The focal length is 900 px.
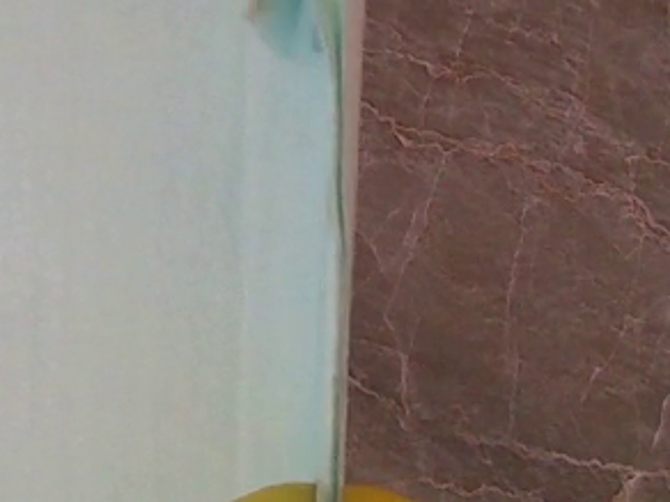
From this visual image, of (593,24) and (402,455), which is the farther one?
(593,24)

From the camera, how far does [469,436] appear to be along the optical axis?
0.602ft

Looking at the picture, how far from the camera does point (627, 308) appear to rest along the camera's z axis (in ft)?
0.661

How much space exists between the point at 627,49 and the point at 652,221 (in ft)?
0.147

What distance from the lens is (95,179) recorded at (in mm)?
142

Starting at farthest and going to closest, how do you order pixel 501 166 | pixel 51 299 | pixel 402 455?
pixel 501 166
pixel 402 455
pixel 51 299

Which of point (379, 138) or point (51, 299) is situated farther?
point (379, 138)

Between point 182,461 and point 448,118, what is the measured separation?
100 millimetres

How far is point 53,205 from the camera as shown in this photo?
5.51 inches

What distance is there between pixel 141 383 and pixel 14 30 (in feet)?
0.195

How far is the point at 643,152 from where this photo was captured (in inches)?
8.41

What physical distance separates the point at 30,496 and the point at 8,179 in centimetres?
4.8

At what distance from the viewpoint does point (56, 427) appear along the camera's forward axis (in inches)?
5.38

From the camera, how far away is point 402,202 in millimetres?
192

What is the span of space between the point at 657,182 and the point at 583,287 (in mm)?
35

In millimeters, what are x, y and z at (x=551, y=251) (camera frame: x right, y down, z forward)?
(48, 0, 200)

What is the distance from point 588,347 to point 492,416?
0.092 ft

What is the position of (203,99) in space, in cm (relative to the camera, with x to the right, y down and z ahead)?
(-2.2, -2.5, 14.8)

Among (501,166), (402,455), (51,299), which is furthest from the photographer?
(501,166)

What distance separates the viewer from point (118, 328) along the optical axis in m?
0.141

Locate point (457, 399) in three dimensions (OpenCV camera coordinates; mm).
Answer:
(25, 30, 185)

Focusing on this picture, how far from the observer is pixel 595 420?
19.2 centimetres

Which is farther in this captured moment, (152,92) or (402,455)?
(402,455)
